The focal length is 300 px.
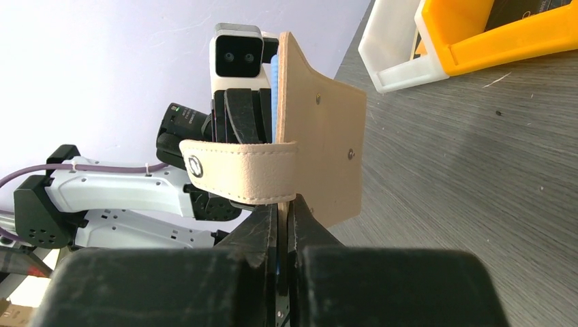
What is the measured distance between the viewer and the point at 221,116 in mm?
253

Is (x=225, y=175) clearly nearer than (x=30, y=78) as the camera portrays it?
Yes

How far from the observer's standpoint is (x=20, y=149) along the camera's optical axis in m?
0.68

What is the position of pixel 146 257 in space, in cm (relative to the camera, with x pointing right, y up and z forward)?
(-1.6, -1.0, 3.3)

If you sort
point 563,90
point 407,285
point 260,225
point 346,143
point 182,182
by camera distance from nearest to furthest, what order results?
point 407,285
point 260,225
point 346,143
point 563,90
point 182,182

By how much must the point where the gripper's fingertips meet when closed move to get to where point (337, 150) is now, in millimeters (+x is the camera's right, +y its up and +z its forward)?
(30, 25, 24)

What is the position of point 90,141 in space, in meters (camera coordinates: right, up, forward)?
(-0.478, 0.055, 0.699)

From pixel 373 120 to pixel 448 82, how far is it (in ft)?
0.44

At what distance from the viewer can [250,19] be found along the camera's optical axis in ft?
2.15

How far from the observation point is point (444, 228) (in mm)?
267

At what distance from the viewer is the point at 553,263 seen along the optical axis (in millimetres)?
185

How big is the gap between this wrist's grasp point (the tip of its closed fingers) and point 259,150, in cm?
4.8

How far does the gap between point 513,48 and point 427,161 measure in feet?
0.42

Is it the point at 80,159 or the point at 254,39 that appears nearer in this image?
the point at 254,39

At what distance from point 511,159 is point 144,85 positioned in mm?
699

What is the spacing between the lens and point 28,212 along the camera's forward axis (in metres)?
0.36

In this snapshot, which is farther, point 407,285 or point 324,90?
point 324,90

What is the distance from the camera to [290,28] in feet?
2.22

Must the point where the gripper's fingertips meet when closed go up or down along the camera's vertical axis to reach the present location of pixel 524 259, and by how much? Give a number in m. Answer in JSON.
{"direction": "down", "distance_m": 0.049}

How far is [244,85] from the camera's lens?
281 mm

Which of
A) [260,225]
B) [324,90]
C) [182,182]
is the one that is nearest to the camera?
[260,225]

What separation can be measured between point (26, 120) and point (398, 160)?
79.7cm

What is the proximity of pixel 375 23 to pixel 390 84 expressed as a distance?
0.09 meters

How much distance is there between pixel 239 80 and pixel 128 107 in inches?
20.75

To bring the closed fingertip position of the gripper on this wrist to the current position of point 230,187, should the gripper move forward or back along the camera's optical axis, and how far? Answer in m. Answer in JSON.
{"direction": "back", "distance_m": 0.033}

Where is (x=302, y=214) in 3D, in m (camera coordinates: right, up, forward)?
(0.004, -0.018, 0.107)

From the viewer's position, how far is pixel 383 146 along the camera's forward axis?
0.40 metres
